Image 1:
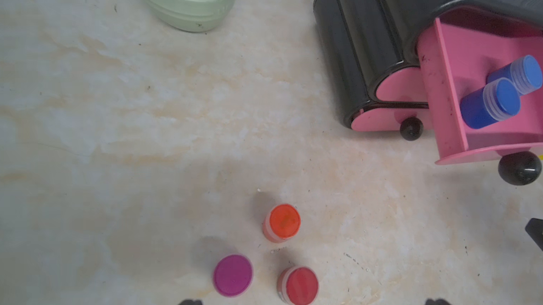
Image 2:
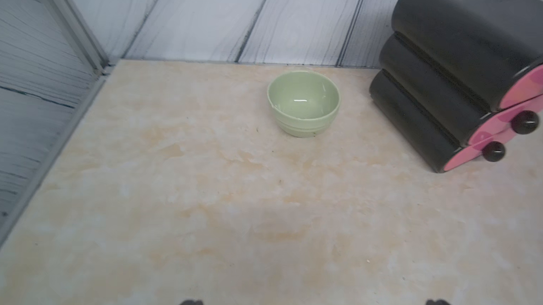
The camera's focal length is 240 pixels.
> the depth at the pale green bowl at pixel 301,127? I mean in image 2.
13.9 inches
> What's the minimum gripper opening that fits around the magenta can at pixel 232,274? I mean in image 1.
1.2 inches
